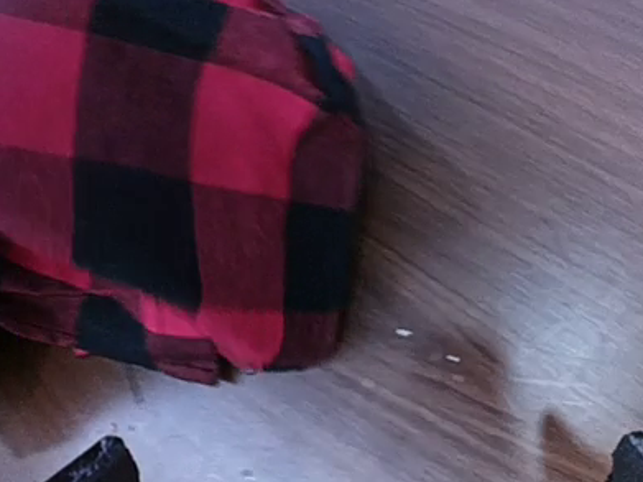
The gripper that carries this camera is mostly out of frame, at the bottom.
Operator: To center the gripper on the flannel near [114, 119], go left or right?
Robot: Left.
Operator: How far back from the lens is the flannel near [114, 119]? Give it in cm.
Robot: 14.3 centimeters.
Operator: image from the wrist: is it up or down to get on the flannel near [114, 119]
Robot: Up.
